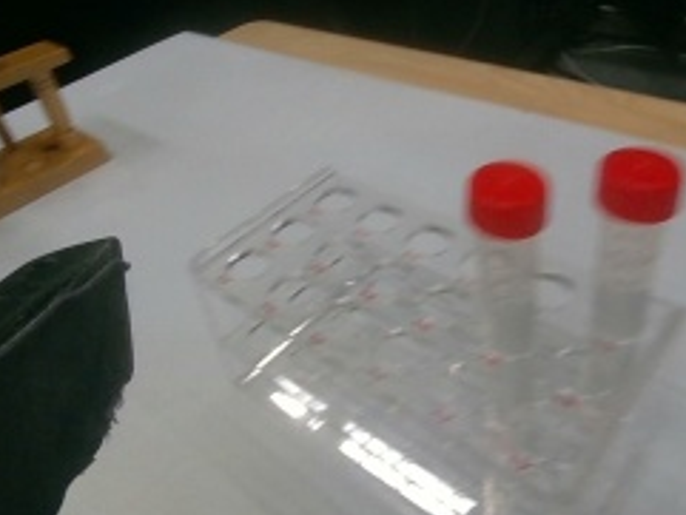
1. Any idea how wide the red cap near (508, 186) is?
~18 mm
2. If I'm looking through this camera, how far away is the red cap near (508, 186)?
~154 mm
